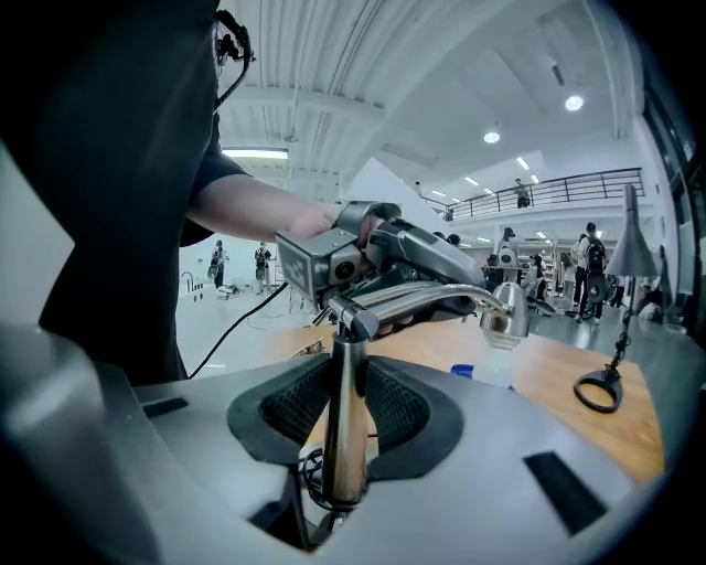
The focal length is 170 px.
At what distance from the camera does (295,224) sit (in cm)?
17.8

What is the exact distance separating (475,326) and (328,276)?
31.68 inches

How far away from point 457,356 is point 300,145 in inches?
122.63

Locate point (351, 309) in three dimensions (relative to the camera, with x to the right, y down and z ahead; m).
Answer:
(0.000, 0.017, 0.095)

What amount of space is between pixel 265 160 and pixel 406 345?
3.608 meters

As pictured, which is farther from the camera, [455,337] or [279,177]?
[279,177]

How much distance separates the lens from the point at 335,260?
13.4 centimetres

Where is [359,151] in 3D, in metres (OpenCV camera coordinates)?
(0.111, -1.914, 2.145)

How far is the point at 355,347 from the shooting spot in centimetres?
9.2

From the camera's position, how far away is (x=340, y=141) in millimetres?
2116

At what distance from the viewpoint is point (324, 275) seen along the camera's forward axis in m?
0.140

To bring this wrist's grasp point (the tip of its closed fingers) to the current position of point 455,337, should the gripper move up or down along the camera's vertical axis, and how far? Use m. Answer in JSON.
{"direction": "down", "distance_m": 0.171}

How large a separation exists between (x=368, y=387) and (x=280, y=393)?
55mm

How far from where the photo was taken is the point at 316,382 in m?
0.083

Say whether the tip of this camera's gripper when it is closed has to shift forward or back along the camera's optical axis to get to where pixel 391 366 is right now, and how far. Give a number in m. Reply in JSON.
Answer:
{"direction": "back", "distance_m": 0.022}

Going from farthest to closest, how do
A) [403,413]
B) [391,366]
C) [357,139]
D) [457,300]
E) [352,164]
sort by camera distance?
1. [352,164]
2. [357,139]
3. [457,300]
4. [391,366]
5. [403,413]

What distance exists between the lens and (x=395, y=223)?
157mm

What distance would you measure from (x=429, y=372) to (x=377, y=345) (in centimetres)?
49.9

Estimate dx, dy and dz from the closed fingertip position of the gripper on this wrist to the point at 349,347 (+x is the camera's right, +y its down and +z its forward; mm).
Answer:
(6, -14, -14)

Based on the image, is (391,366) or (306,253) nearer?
(391,366)

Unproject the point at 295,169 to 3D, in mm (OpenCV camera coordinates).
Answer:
(-1122, -2182, 2870)

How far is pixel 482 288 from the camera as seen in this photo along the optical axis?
0.112m

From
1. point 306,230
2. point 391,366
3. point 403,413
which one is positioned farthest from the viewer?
point 306,230

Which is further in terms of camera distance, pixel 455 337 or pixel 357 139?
pixel 357 139

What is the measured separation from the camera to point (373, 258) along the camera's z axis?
16.5cm

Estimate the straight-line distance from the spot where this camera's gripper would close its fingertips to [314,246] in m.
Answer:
0.088

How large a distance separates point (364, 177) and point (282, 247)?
334.9 cm
